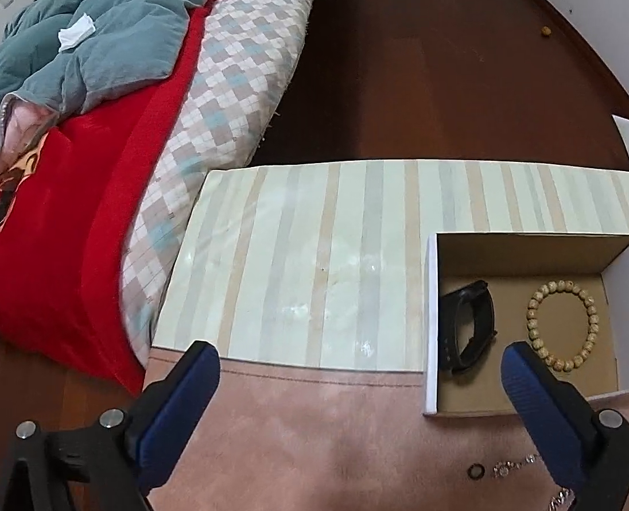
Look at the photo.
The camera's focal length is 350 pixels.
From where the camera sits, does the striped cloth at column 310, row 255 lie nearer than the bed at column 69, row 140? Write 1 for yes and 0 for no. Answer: 1
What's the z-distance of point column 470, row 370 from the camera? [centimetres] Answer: That's 24.4 centimetres.
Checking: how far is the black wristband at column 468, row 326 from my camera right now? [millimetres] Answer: About 261 millimetres.
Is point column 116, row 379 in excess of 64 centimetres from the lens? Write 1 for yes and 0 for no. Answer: 0
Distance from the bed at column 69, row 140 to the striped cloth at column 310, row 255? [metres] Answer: The distance is about 0.461 metres.
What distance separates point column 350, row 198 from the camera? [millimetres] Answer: It's 344 millimetres away.
